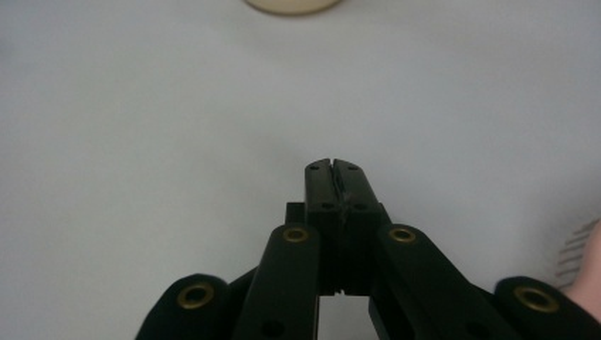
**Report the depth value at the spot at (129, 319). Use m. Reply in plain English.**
The estimated depth of the spot at (129, 319) from the camera is 0.132 m.

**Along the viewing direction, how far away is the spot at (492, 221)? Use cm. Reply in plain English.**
The camera is separated from the spot at (492, 221) by 14.7 cm.

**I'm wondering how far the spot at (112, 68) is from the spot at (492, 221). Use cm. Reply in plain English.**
Measured in 3D, the distance from the spot at (492, 221) to the spot at (112, 68) is 25.1 cm.

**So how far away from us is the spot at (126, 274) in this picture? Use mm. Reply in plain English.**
Measured from the camera, the spot at (126, 274) is 141 mm away.

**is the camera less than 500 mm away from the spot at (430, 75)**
Yes

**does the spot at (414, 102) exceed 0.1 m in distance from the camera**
Yes

